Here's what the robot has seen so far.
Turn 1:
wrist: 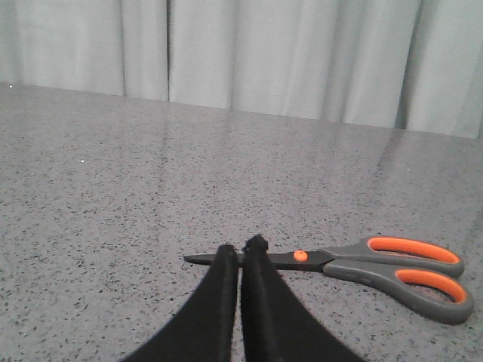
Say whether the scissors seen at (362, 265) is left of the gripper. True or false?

false

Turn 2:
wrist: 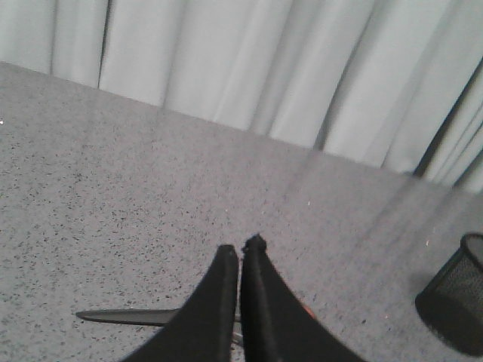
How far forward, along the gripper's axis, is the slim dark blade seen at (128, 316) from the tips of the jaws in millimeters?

137 millimeters

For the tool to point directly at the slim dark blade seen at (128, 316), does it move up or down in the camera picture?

down

